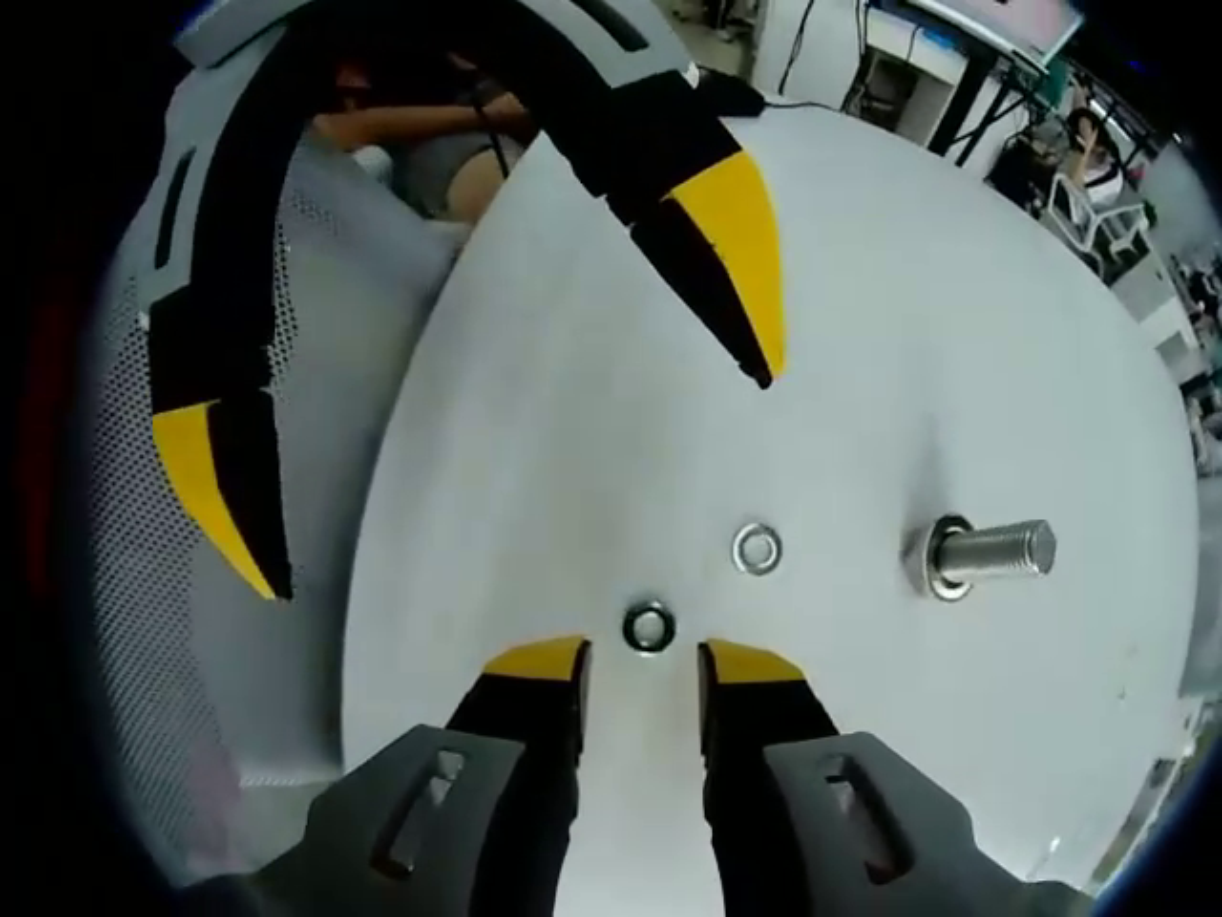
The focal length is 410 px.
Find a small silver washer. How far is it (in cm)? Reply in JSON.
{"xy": [757, 543], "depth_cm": 14.0}
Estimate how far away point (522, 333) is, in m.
0.166
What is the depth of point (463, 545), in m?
0.145
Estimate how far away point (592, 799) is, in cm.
11.8
